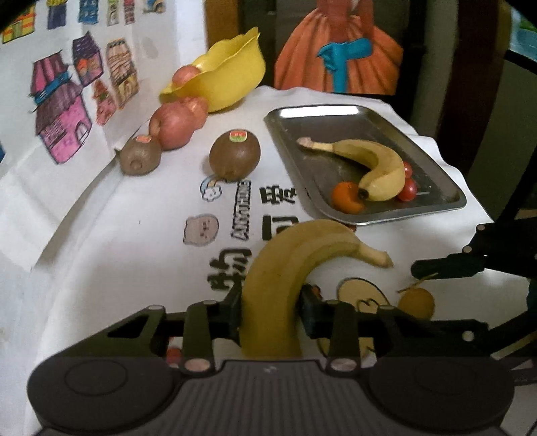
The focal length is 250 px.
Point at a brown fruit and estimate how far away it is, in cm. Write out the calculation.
Pixel: (235, 153)
Edges: (214, 172), (256, 137)
Apparent size = sqrt((256 - 214)^2 + (172 - 137)^2) = 55 px
True size ≈ 5.9 cm
Depth = focal length * true size / apparent size = 250 * 5.9 / 55 = 26.8 cm
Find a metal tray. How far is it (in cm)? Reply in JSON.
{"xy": [329, 123], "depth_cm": 38.9}
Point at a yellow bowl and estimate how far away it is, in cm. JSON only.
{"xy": [232, 67], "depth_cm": 33.5}
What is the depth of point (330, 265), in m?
0.191
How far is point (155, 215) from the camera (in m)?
0.232
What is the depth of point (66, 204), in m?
0.174
